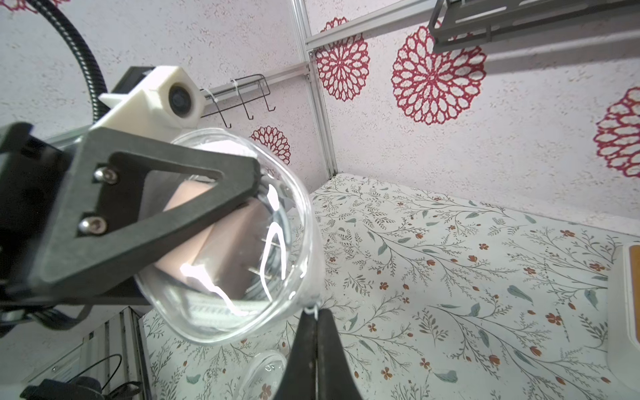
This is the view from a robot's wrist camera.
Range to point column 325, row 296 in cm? 44.1
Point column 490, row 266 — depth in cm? 40.8
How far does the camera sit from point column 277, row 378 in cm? 34.4
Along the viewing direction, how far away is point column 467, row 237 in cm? 47.4
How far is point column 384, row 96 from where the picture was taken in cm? 63.3
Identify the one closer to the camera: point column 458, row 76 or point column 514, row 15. point column 514, row 15
